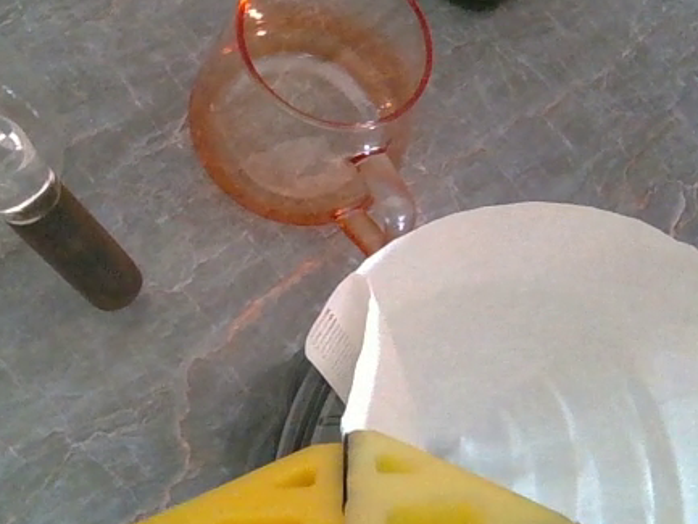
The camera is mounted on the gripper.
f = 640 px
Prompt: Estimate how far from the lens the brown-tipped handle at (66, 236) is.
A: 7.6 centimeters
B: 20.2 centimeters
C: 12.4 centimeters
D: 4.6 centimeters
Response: B

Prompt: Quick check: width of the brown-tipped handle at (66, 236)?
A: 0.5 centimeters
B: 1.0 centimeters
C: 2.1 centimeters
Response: C

